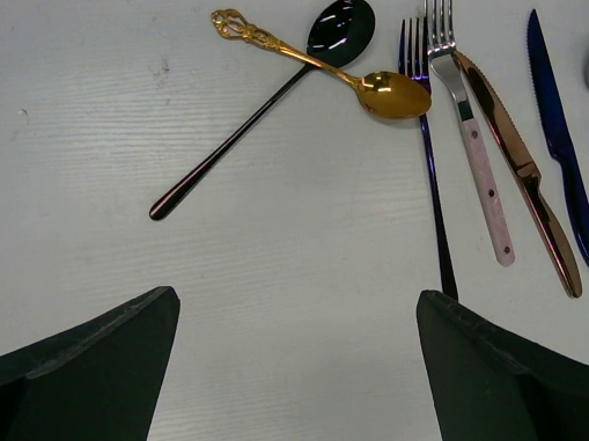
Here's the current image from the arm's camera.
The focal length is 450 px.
Could a small leftward step, from the camera's view, help line the gripper up with the gold spoon located at (x=389, y=94)? -> no
Suppose the gold spoon located at (x=389, y=94) were carried across to the other side of the gripper. Would the gripper then be to the right of it, as the camera sees it? -> yes
